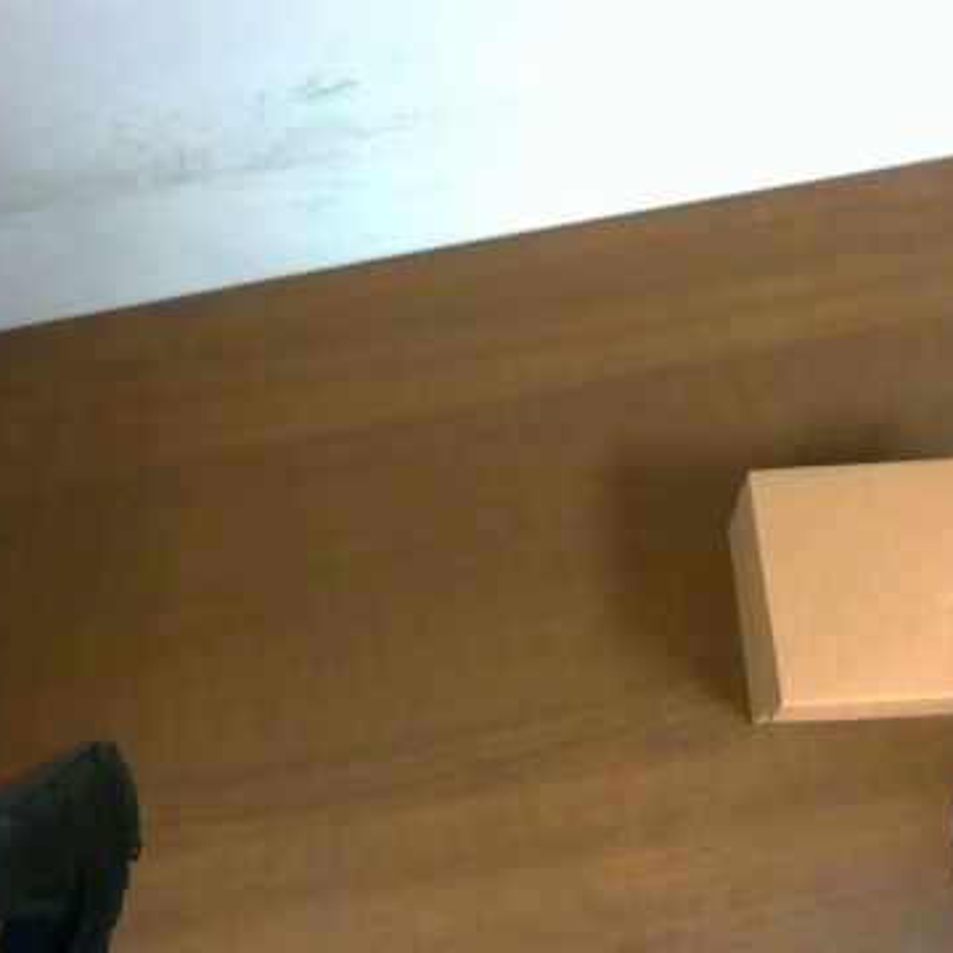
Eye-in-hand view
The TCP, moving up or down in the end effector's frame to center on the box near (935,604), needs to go 19.4 cm down.
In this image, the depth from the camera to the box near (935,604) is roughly 46.7 cm.
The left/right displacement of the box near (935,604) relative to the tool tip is 20.1 cm to the right.
